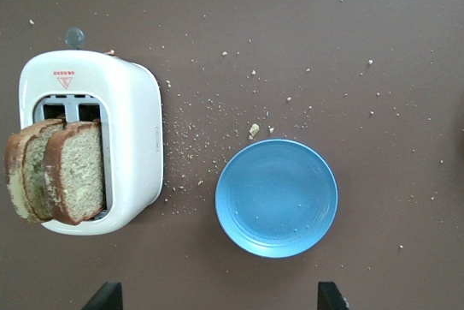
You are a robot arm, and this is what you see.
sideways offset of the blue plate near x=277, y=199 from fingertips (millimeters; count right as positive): 69
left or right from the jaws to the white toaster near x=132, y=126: left
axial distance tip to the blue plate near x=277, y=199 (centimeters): 39
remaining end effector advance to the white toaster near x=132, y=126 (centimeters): 25
